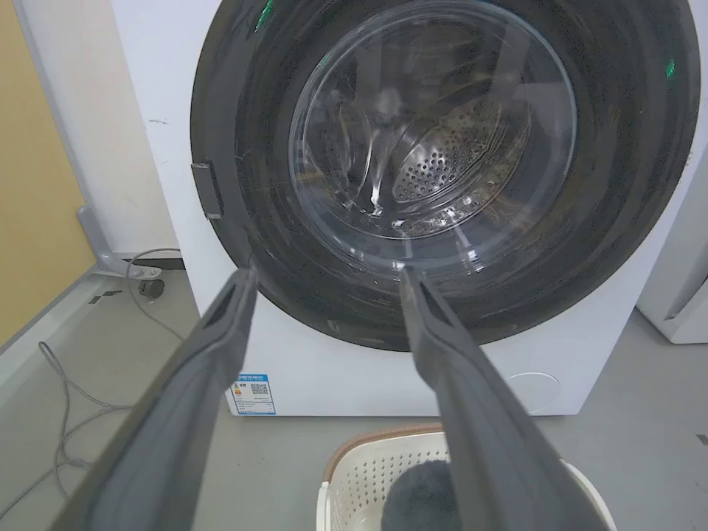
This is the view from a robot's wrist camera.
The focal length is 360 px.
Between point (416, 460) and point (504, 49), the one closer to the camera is point (504, 49).
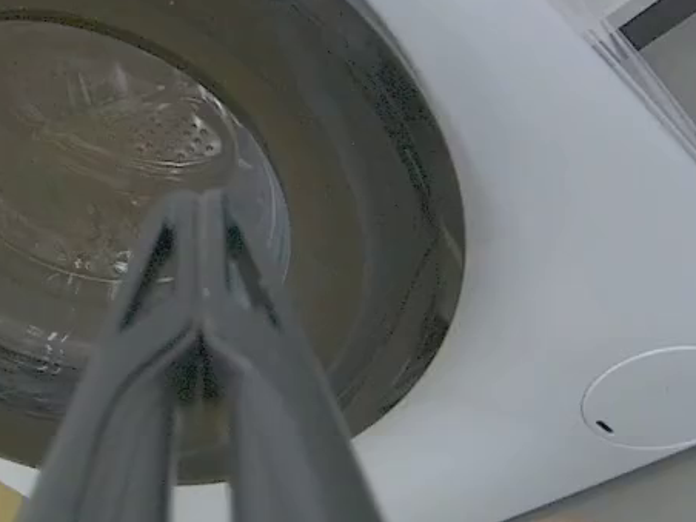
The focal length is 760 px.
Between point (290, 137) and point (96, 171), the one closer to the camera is point (290, 137).
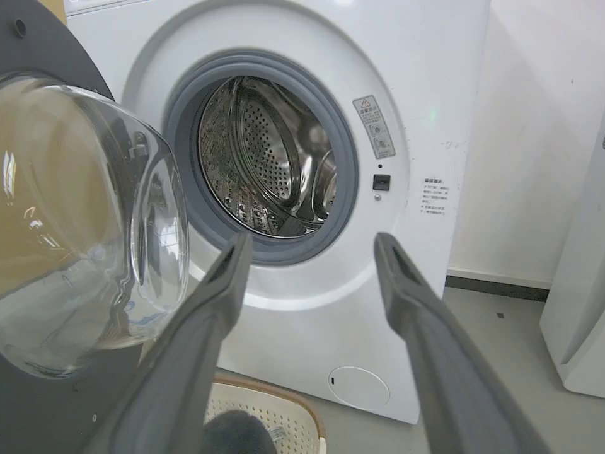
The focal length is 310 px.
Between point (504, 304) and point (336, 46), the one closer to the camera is point (336, 46).
